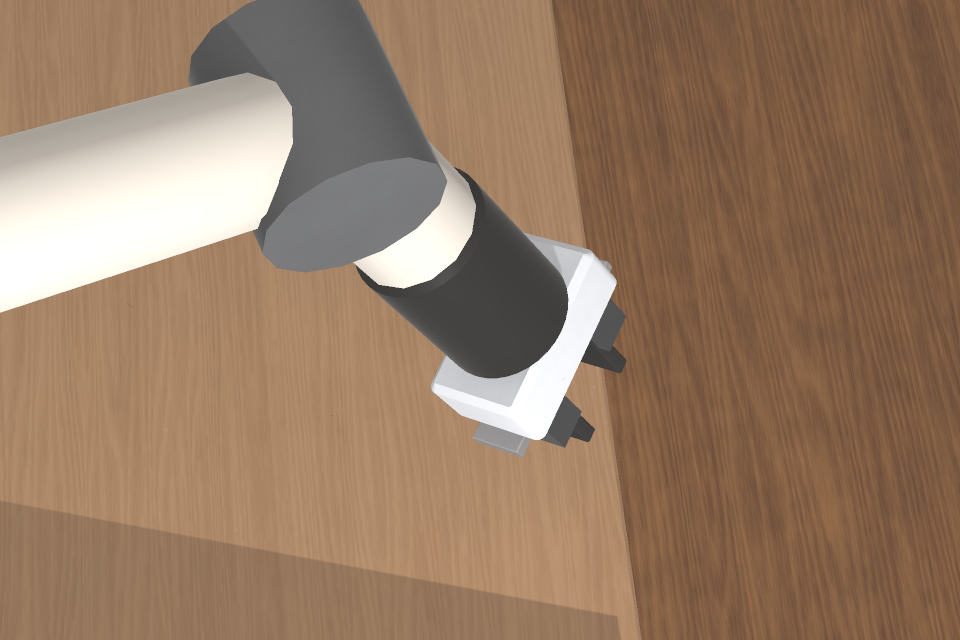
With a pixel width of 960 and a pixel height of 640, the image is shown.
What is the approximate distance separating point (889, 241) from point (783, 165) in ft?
0.427

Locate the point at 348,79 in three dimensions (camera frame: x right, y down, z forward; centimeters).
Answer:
(-4.3, -7.8, 61.4)

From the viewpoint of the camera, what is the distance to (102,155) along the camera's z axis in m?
0.567

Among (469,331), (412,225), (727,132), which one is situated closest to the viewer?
(412,225)

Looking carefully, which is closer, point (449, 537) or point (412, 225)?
point (412, 225)

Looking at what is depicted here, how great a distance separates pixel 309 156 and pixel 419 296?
0.100 meters

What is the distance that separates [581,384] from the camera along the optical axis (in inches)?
44.59

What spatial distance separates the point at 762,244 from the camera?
1864 mm

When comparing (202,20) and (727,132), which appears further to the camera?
(727,132)

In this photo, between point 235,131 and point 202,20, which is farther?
point 202,20

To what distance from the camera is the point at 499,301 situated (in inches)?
27.71

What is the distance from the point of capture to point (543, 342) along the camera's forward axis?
734mm

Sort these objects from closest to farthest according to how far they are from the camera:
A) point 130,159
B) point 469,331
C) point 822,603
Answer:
point 130,159, point 469,331, point 822,603

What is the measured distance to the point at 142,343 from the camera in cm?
114.5

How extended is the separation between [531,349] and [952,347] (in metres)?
1.170

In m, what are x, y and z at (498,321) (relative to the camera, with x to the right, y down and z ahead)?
(0.007, 0.001, 0.711)

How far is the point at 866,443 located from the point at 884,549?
0.340ft

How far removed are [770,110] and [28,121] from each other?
0.928 meters

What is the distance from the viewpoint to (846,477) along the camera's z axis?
1767 millimetres

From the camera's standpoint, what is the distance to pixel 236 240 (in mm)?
1173

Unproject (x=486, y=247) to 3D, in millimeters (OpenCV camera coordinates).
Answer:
(2, -26, 687)

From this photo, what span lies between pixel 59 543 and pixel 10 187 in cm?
58.3

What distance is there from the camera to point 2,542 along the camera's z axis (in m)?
1.095
